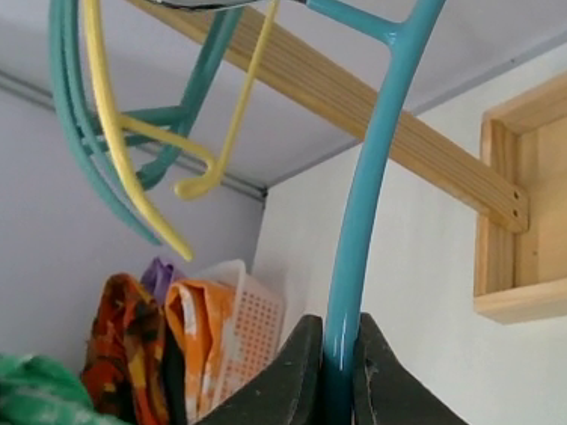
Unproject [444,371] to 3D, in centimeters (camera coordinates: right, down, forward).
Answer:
(17.6, 17.4, 62.3)

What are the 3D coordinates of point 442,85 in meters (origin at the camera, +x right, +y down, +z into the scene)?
(0.224, -0.179, 0.819)

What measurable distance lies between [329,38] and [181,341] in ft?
1.488

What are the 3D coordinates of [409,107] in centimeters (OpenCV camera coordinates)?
(18.9, -15.7, 87.8)

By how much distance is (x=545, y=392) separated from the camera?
0.510 meters

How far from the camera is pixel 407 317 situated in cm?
70.5

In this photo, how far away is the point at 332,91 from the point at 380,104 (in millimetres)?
360

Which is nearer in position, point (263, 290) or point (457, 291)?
point (457, 291)

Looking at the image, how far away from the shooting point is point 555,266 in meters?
0.550

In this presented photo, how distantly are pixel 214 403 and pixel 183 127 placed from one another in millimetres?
544

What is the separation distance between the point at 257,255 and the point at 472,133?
51.6 centimetres

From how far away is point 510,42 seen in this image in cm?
71.8

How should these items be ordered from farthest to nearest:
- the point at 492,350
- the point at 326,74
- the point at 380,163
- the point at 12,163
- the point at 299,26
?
1. the point at 12,163
2. the point at 299,26
3. the point at 492,350
4. the point at 326,74
5. the point at 380,163

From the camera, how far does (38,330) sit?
97.6cm

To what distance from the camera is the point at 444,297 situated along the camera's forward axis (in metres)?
0.665

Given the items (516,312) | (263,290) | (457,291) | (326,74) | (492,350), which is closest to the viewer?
(326,74)

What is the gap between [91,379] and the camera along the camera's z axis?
0.827 meters

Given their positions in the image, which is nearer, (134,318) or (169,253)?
(134,318)

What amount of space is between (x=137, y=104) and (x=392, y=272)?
54.3 centimetres

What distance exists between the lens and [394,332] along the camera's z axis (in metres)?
0.717

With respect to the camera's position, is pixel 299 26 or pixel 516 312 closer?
pixel 516 312

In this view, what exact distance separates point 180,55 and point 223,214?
397 millimetres

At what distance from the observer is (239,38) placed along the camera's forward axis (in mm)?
445
